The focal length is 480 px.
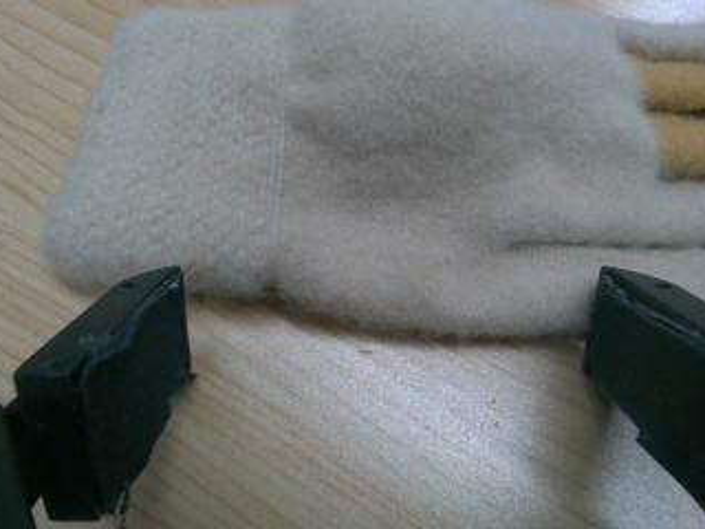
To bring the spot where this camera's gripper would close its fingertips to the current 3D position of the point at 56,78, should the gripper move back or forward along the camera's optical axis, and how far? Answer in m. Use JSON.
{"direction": "forward", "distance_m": 0.029}

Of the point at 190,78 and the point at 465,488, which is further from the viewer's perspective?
the point at 190,78

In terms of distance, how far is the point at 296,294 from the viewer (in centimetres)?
10.4

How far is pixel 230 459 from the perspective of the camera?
0.093 meters

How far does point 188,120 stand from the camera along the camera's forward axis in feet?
0.373

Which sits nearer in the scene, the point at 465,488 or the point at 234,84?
the point at 465,488

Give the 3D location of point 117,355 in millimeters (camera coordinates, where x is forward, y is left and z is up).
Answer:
(66, 33, -13)

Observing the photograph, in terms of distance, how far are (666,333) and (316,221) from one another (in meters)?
0.068

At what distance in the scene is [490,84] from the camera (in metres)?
0.105

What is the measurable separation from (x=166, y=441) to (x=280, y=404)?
24 mm

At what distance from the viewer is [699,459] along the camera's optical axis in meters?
0.065

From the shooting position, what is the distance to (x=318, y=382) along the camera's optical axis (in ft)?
0.328

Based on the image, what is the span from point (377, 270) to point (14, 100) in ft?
0.393

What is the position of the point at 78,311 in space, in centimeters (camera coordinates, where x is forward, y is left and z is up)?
(10.6, 6.2, -1.1)

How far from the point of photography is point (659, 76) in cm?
12.1

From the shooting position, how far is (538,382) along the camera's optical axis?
0.101 meters

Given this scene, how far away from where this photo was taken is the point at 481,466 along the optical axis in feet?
0.304

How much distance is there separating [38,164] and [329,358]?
0.095 m

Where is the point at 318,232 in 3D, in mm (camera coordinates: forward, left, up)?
(106, 8, 7)

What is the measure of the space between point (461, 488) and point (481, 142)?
0.072 meters

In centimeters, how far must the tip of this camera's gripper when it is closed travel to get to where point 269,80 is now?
5.8

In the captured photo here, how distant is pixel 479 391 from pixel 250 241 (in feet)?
0.191

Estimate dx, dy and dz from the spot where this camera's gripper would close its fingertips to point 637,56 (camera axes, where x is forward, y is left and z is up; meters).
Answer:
(0.012, -0.067, 0.063)

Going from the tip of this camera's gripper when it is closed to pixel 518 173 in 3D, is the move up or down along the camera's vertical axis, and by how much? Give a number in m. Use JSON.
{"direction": "up", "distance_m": 0.029}
